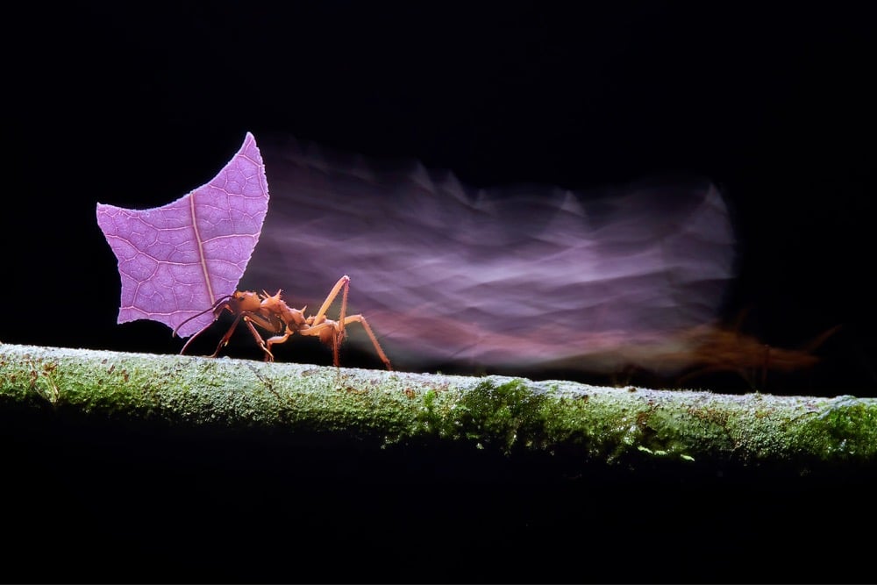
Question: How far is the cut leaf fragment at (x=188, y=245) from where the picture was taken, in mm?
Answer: 66

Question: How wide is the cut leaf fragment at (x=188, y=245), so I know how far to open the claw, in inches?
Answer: 0.4

